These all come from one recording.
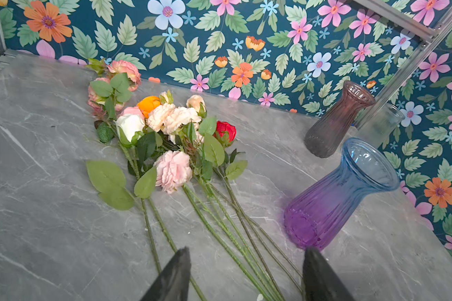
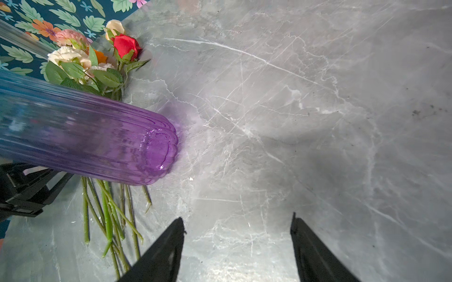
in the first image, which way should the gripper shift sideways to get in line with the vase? Right.
